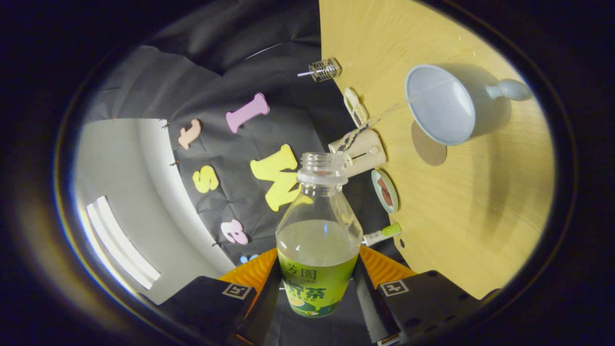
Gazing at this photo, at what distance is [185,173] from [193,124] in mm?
397

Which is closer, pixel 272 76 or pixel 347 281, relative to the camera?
pixel 347 281

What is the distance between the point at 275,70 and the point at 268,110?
278mm

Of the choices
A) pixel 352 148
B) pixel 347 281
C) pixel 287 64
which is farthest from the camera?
pixel 287 64

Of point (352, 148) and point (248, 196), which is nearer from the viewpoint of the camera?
point (352, 148)

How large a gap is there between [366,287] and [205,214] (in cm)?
121.4

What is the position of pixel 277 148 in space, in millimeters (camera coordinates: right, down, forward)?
(-151, -140, 792)

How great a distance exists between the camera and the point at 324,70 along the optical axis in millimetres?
474

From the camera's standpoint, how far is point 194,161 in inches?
34.37

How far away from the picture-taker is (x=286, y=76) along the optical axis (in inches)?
27.31

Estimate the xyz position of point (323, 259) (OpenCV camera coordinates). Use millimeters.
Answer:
(9, 61, 86)

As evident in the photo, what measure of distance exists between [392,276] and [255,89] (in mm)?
957

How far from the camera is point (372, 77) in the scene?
339 millimetres

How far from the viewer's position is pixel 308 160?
0.329 ft

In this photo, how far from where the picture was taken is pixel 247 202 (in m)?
0.88

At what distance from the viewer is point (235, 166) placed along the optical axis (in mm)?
846

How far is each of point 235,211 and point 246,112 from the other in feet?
2.21

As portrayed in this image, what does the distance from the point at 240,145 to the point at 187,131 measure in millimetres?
506

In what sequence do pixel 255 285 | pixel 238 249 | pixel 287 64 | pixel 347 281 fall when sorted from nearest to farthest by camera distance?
pixel 255 285
pixel 347 281
pixel 287 64
pixel 238 249

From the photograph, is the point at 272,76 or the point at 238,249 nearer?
the point at 272,76

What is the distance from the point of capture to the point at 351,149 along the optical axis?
0.47 meters

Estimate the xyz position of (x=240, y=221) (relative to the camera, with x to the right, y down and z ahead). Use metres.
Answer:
(-0.424, 0.350, 0.917)

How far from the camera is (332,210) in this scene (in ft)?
0.32
